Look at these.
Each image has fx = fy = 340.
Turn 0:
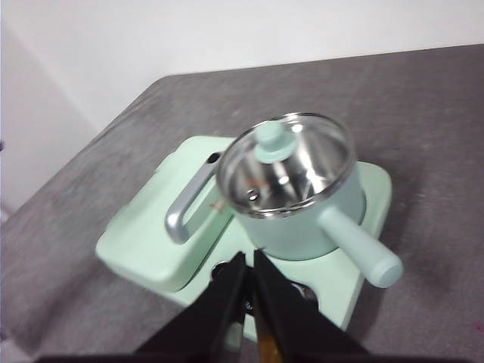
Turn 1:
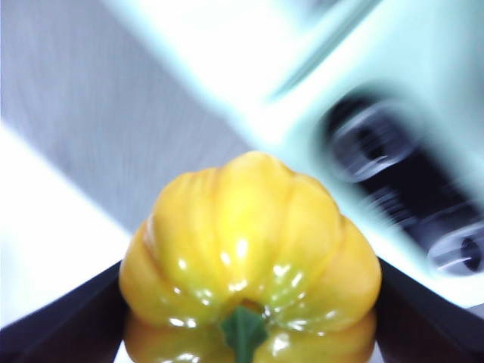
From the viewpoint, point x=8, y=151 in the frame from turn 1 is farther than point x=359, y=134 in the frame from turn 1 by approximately 11.2 cm.
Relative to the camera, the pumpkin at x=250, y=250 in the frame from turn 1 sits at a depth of 8.9 cm.
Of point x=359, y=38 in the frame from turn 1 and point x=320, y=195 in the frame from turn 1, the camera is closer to point x=320, y=195 in the frame from turn 1.
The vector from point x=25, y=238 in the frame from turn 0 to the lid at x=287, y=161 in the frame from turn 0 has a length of 65.5 cm.
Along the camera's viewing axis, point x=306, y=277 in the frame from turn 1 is 9.0 cm out.
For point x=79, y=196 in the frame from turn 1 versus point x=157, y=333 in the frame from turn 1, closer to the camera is point x=157, y=333 in the frame from turn 1.
